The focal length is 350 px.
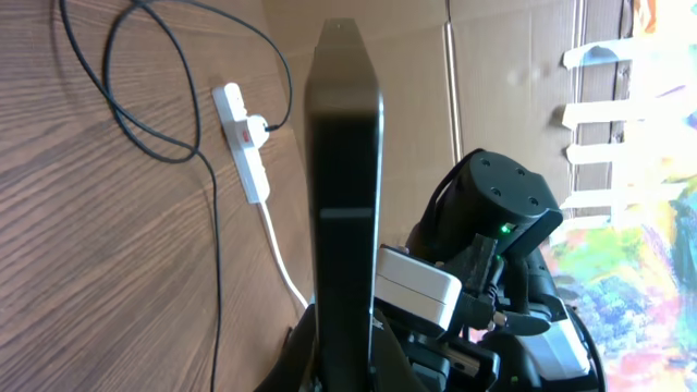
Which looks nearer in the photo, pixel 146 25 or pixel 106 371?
pixel 106 371

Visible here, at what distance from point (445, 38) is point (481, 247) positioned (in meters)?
0.83

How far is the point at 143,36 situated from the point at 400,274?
0.43 m

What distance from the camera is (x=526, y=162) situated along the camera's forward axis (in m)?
0.98

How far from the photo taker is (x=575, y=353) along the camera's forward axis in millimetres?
377

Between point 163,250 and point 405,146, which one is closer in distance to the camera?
point 163,250

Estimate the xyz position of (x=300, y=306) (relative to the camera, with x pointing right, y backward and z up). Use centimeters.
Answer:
(-11.5, -81.8, -25.4)

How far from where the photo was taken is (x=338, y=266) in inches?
2.31

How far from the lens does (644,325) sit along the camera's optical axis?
115.4cm

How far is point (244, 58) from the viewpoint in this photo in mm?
713

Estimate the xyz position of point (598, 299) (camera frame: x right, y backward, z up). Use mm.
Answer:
(809, -1140, -336)

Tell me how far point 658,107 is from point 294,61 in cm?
94.4

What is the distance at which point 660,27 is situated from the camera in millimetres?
821

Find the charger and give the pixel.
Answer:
[256,132]

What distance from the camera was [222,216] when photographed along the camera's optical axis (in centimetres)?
53.8

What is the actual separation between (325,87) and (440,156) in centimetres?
98.0

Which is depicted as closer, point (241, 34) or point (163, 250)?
point (163, 250)

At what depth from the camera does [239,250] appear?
1.880ft
